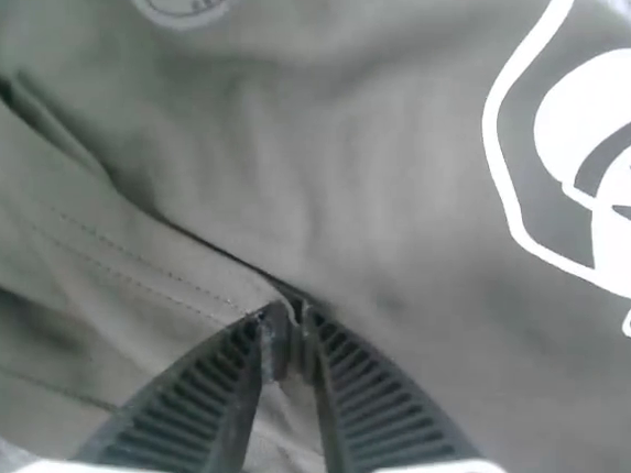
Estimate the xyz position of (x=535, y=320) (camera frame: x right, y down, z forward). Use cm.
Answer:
(6.7, 2.5, 15.0)

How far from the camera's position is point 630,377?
0.15 m

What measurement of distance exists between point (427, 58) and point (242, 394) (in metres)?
0.10

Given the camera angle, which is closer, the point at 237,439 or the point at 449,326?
the point at 237,439

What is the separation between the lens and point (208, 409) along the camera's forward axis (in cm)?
10.1

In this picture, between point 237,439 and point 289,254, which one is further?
point 289,254

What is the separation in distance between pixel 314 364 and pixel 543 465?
0.287 feet

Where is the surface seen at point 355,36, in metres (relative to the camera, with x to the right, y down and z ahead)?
(0.011, -0.055, 0.136)

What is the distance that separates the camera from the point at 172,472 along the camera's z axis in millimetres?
85

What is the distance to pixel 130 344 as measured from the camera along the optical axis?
14.9 cm

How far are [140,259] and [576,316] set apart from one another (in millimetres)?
131

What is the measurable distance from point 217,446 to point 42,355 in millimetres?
87

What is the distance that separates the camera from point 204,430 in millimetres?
95

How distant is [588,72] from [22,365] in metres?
0.18

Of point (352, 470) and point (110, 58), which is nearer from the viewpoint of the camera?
point (352, 470)

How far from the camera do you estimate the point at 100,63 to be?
140mm

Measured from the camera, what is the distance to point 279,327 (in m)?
0.14

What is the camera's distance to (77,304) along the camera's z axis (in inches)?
5.80

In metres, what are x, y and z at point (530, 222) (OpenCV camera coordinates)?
(0.063, -0.004, 0.145)

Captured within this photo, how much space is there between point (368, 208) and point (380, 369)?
0.163 ft

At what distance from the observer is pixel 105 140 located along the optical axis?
0.14 metres
